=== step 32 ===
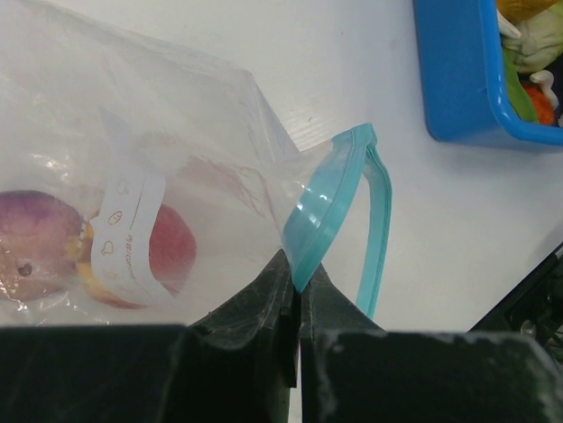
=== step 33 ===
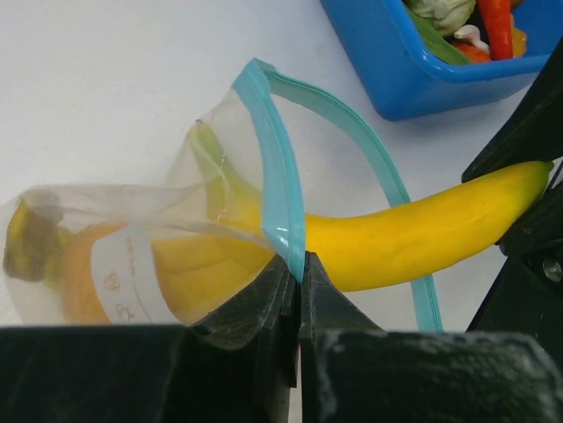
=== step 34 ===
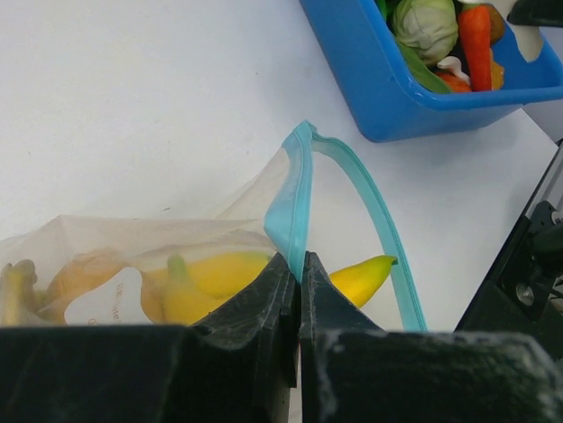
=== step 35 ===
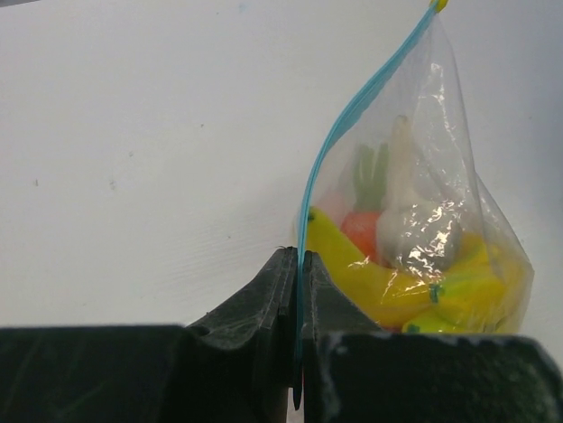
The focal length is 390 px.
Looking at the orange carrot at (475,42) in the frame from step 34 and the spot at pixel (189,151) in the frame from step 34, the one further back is the orange carrot at (475,42) in the frame from step 34.
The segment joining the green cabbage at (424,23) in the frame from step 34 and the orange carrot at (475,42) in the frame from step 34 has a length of 9.2cm.
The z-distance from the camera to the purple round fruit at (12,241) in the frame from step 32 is 29.9cm.
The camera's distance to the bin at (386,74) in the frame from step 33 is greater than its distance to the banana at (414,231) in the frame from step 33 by 26.5cm.
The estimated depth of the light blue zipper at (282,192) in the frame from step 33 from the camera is 14.7cm.
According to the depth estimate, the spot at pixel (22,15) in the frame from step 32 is 31.9cm from the camera.
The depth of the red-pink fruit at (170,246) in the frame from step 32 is 32.6cm.
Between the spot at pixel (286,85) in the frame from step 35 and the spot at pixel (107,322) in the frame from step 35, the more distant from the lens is the spot at pixel (286,85) in the frame from step 35.
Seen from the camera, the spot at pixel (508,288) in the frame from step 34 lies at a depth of 47.0cm.
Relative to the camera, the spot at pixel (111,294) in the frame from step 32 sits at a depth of 30.9cm.
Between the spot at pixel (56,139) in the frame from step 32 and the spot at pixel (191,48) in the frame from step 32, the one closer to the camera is the spot at pixel (56,139) in the frame from step 32.
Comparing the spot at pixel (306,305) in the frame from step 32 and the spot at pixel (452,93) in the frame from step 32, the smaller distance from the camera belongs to the spot at pixel (306,305) in the frame from step 32.
